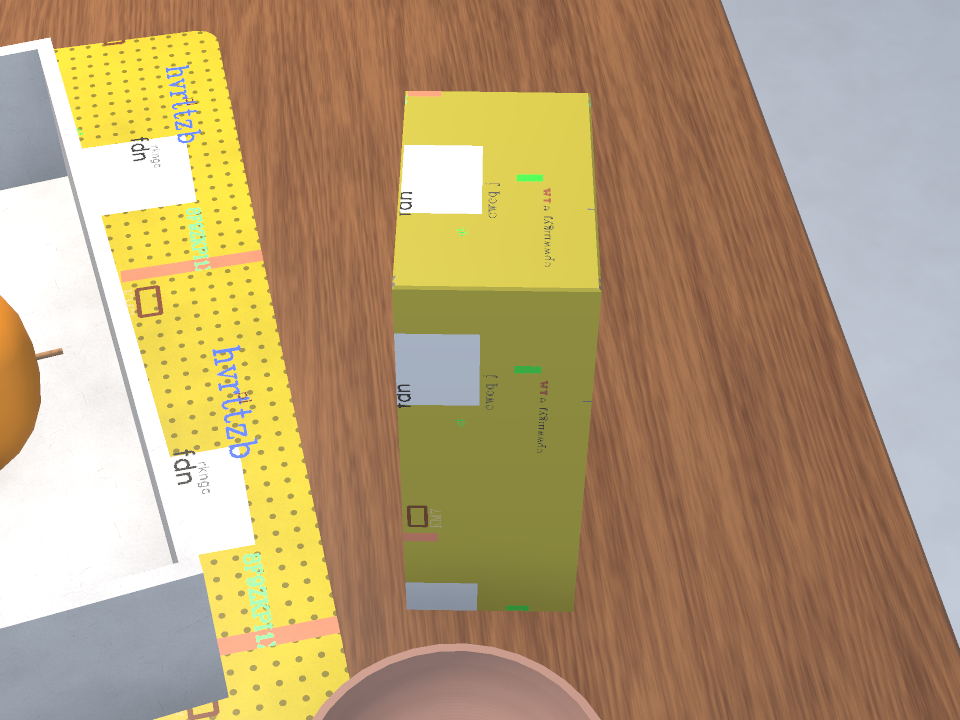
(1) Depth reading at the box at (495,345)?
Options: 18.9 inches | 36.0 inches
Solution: 18.9 inches
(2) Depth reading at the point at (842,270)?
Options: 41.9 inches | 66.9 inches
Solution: 66.9 inches
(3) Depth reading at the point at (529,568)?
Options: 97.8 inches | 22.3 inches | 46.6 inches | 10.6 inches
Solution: 22.3 inches
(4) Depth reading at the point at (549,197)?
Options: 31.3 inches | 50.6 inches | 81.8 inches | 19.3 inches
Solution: 19.3 inches
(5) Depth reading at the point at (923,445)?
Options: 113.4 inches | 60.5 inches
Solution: 60.5 inches
